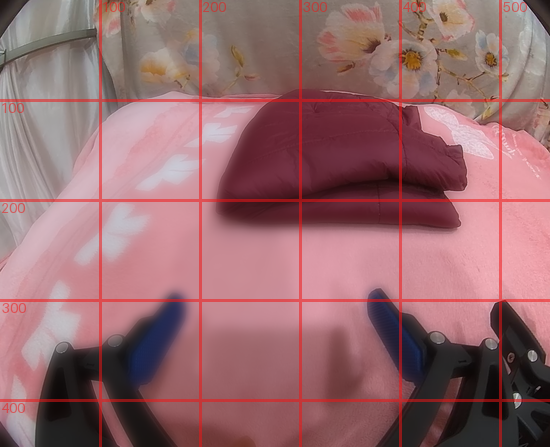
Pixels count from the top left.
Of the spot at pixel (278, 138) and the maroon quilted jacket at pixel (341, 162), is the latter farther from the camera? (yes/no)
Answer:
no
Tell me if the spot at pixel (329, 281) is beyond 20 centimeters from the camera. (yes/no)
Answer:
no
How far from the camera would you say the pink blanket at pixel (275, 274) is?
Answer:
roughly 16.0 centimeters
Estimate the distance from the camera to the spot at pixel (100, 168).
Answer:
roughly 37.0 centimeters
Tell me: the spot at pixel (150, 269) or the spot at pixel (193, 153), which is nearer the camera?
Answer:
the spot at pixel (150, 269)
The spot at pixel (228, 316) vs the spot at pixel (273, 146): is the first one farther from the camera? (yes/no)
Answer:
no
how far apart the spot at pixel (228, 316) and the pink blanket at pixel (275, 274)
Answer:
roughly 4.6 centimeters
